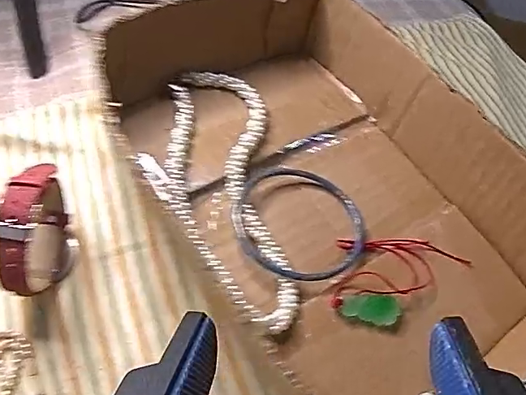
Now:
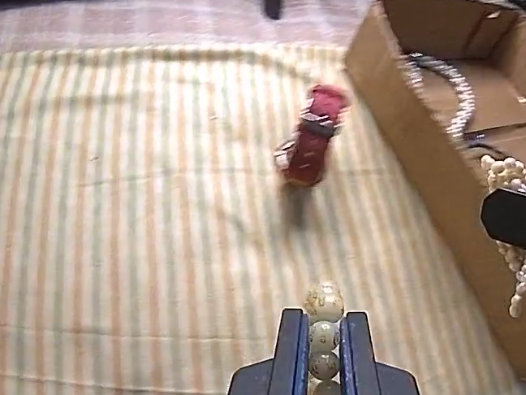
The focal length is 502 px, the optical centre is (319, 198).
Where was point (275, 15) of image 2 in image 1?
[40, 73]
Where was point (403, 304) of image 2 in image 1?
out of view
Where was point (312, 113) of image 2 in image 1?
[0, 215]
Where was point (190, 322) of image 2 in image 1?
out of view
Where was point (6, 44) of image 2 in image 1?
out of view
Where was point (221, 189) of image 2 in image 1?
out of view
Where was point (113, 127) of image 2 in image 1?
out of view
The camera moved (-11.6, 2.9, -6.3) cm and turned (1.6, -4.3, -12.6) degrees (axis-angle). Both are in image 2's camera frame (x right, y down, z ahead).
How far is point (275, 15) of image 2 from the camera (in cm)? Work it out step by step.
Same point in image 1: (40, 73)
Lens distortion: too large to triangulate
Estimated depth: about 37.5 cm
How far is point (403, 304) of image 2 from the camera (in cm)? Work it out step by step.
Same point in image 1: out of view, so can't triangulate
Estimated depth: about 26.5 cm
